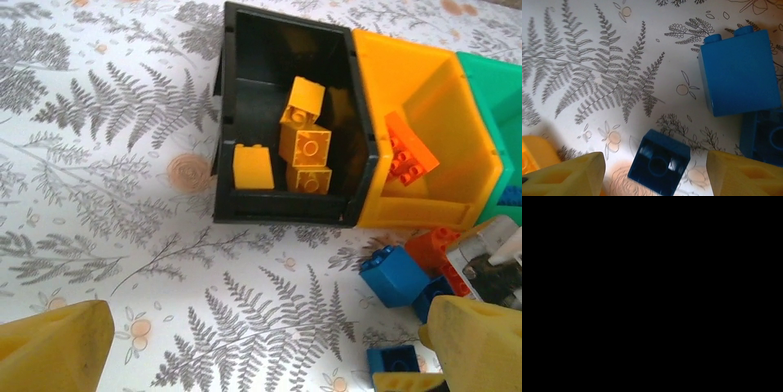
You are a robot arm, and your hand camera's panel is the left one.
### find the forward offset of the red-orange lego at (410, 152) from the fingertips along the gripper's pointing direction
19.9 cm from the fingertips.

### Left or right: where is the red-orange lego at (410, 152) relative to the jaws?
From what I can see, right.

